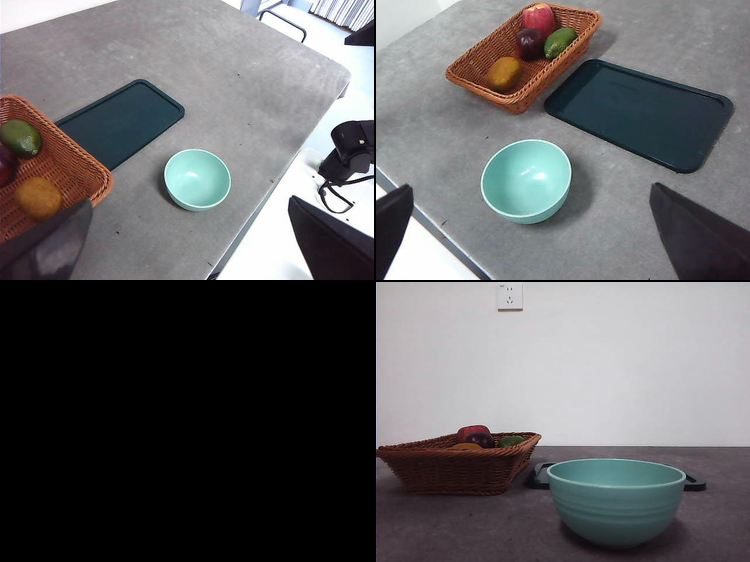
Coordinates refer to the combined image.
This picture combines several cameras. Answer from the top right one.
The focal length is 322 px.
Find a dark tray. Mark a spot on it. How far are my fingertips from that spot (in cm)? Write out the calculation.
Where the fingertips would meet: pixel (534, 194), depth ≈ 12.3 cm
Dark tray: pixel (638, 114), depth ≈ 52.0 cm
Forward = object depth − fingertip depth = 52.0 − 12.3 = 39.7 cm
Right of the fingertips ≈ 17.1 cm
Down from the fingertips ≈ -3.3 cm
Total distance = √(forward² + right² + down²) = √(39.7² + 17.1² + (-3.3)²) = 43.4 cm
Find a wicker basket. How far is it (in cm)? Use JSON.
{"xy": [471, 67], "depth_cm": 64.5}
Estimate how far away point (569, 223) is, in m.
0.42
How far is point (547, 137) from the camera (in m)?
0.53
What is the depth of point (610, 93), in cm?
56.6
